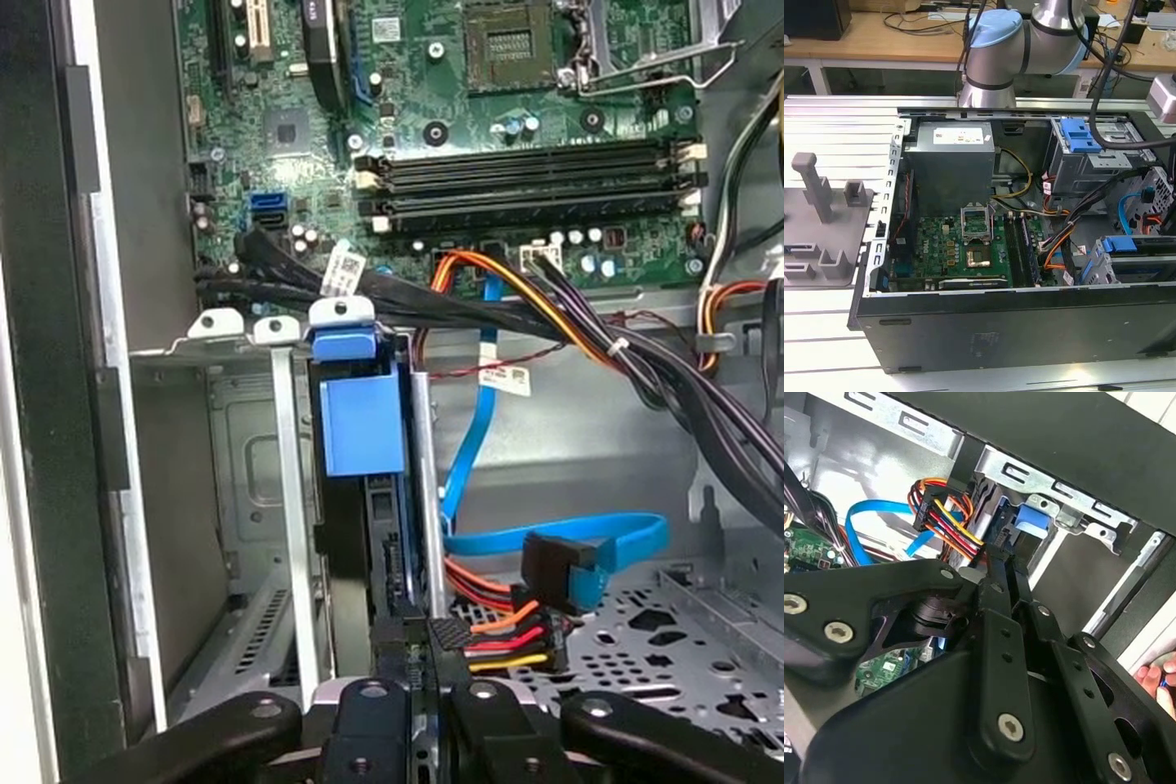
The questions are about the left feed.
Measure the straight-line distance from the board at <509, 81> to the disk at <358, 430>. Answer: Close to 219 mm.
Distance of the disk at <358, 430> from the lens? Answer: Estimated at 175 mm.
Estimate how far from the lens point <343, 454> is. Answer: Looks like 175 mm.
How far is point <479, 429> from me, looking through this camera? Answer: The camera is 264 mm from point <479, 429>.
